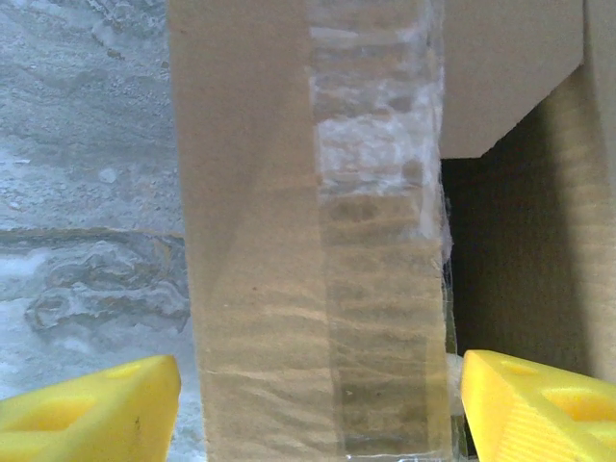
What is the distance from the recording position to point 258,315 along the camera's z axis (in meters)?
0.096

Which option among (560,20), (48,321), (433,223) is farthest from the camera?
(48,321)

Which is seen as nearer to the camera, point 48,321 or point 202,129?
point 202,129

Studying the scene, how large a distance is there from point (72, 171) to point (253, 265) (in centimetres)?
21.7

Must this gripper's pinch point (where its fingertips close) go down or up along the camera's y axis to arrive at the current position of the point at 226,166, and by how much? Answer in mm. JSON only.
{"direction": "up", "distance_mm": 51}

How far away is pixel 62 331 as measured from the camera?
249 mm

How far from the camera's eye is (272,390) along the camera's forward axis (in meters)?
0.096

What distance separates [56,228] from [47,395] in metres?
0.218

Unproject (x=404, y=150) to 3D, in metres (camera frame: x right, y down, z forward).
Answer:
(0.022, -0.020, 0.092)

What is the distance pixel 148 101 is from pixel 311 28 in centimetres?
20.2

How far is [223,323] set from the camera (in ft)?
0.316

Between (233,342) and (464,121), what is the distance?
89mm

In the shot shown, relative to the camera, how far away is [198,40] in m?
0.096

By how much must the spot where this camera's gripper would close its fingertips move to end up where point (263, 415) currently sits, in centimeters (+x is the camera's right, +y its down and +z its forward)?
(-1.4, 1.2, 0.4)

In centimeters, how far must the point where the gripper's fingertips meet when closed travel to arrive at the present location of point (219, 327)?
2.7

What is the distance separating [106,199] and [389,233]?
22.6 centimetres

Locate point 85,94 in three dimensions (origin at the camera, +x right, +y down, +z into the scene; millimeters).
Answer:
(-153, -92, 251)

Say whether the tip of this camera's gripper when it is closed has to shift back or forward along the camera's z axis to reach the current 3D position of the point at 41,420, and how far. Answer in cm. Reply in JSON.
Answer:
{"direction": "back", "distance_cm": 2.5}

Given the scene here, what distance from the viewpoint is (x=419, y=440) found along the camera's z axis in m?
0.094

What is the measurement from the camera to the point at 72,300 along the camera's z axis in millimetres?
250

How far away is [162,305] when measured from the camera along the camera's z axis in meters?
0.258

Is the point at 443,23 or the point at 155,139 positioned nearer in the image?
the point at 443,23

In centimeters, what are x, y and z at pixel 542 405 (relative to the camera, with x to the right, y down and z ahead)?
(3.9, 2.9, 6.3)

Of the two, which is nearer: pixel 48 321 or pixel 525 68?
pixel 525 68

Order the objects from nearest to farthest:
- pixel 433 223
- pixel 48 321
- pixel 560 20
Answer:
pixel 433 223 → pixel 560 20 → pixel 48 321

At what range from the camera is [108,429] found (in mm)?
64

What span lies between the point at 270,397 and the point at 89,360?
0.213m
